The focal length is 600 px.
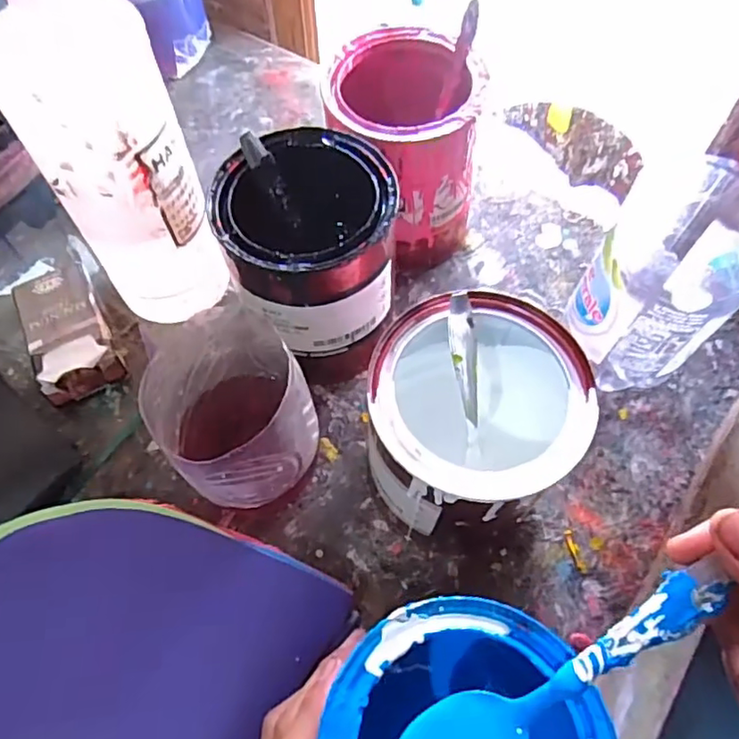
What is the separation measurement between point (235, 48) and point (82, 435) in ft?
1.40

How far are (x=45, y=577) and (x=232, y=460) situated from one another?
0.16m

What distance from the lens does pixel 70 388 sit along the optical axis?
411 mm

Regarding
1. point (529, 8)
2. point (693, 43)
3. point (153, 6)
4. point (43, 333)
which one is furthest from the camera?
point (529, 8)

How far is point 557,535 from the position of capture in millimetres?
392

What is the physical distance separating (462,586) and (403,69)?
365 millimetres

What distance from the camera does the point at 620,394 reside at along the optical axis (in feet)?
1.43

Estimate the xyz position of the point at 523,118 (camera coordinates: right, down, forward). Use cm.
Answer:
(27.2, -44.4, 106.2)

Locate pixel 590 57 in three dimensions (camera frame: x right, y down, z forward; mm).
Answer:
(357, -504, 970)

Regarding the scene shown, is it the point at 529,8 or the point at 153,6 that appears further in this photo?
the point at 529,8

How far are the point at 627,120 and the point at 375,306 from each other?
819mm

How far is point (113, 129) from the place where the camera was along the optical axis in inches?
11.99

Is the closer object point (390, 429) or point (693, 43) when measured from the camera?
point (390, 429)

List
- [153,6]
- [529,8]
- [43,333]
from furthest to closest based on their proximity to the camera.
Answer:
1. [529,8]
2. [153,6]
3. [43,333]

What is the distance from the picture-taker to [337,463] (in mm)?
415

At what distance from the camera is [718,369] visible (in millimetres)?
447

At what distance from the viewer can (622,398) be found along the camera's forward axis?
43.4 centimetres

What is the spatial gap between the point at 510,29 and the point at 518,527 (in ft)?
2.98

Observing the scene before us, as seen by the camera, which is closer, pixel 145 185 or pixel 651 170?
pixel 145 185

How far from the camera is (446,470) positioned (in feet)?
0.92

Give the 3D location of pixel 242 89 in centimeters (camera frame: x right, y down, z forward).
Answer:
(-12.3, -27.1, 58.3)

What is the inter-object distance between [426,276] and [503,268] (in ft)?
0.21

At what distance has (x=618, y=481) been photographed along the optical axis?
40.7cm
